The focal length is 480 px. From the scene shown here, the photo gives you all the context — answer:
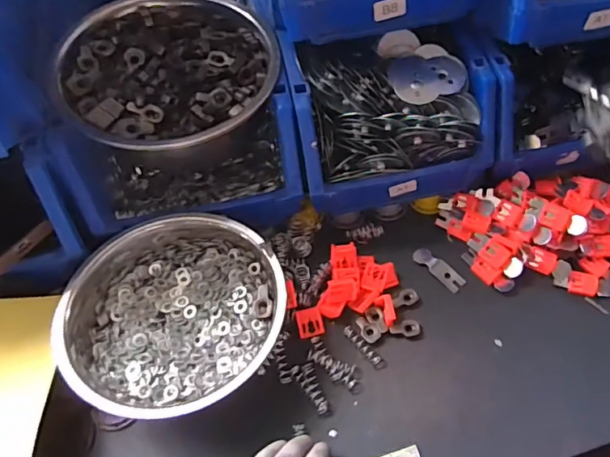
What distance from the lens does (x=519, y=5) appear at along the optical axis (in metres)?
0.411

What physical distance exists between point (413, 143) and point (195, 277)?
252 millimetres

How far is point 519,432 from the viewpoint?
42.9 centimetres

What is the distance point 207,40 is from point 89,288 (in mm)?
279

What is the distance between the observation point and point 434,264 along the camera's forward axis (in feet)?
1.691

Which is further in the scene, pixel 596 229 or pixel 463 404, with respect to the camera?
pixel 596 229

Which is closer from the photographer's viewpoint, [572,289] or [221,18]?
[572,289]

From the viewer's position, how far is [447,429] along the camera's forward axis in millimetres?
435

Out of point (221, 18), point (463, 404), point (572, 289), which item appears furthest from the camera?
point (221, 18)

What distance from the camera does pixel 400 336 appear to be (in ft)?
1.563

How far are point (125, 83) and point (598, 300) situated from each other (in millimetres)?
531

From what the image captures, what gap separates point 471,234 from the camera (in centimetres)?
51.9

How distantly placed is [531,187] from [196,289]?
385 millimetres

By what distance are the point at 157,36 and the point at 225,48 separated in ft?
0.248

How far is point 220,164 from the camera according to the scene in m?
0.572

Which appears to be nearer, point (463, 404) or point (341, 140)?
point (463, 404)

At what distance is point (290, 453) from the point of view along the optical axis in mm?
389

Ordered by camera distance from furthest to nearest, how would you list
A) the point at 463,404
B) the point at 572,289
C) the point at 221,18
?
the point at 221,18, the point at 572,289, the point at 463,404

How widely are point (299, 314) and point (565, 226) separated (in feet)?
0.992

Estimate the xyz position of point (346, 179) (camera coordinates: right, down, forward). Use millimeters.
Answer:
(45, -50, 496)

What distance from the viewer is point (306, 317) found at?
48.9 cm

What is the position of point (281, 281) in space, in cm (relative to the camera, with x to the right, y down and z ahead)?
(-1.9, 4.8, 44.2)

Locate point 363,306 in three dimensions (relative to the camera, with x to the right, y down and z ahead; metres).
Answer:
(0.062, 0.081, 0.489)
